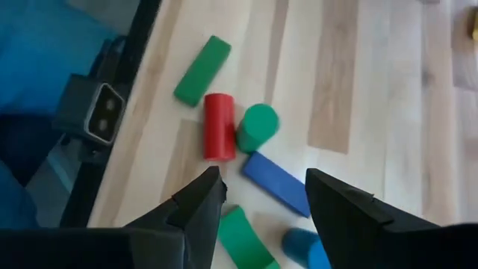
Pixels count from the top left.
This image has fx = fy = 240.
The green bar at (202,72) or the blue block at (261,170): which is farther from the fingertips of the gripper?
1. the green bar 2. the blue block
1
Which is farther from the fingertips of the gripper in this image, the red cylinder at (219,135) or the green cylinder at (258,128)?
1. the red cylinder 2. the green cylinder
1
